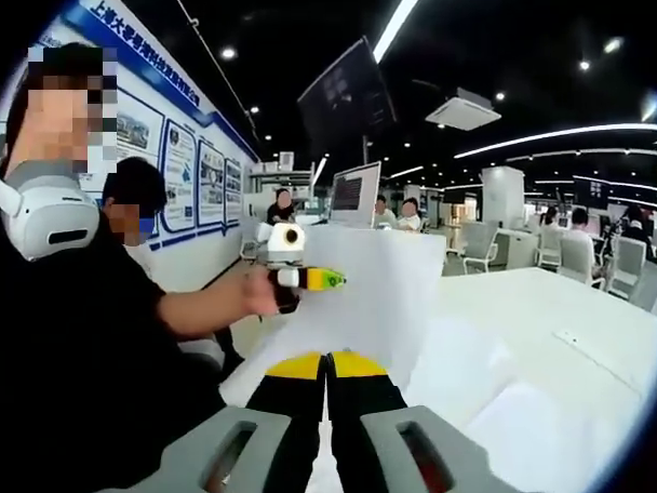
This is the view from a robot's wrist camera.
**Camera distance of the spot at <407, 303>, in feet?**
0.7 feet.

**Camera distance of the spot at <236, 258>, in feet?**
12.7 feet.

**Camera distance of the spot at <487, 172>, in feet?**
16.1 feet.

